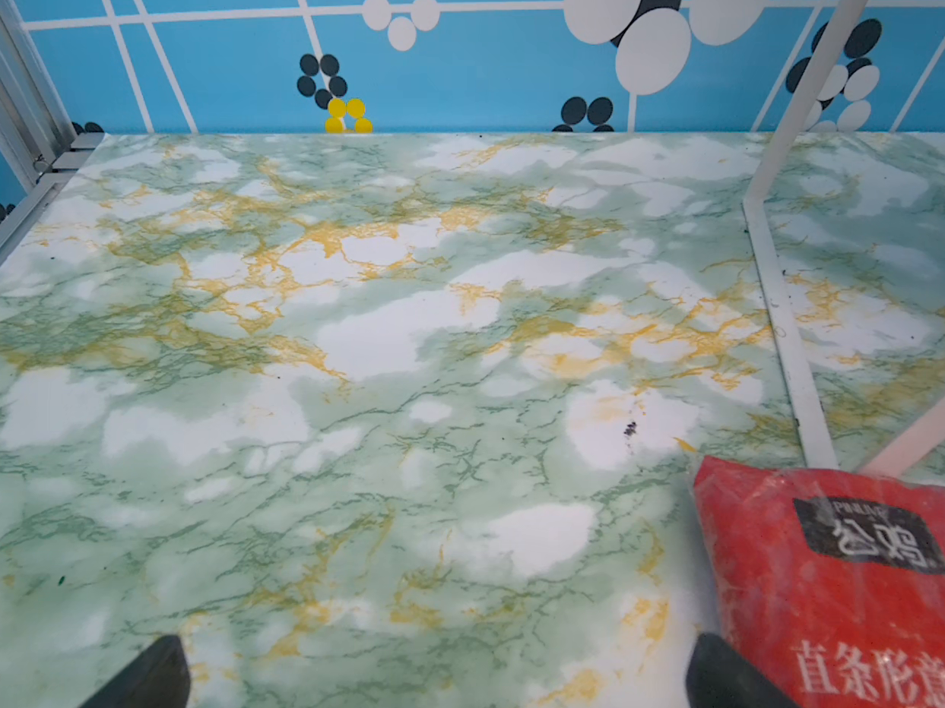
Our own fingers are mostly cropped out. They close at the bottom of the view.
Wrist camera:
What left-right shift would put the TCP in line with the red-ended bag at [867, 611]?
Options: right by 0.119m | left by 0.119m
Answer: right by 0.119m
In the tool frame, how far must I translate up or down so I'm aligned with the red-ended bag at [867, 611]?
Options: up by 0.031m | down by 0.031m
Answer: down by 0.031m
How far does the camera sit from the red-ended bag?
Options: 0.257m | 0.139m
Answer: 0.139m
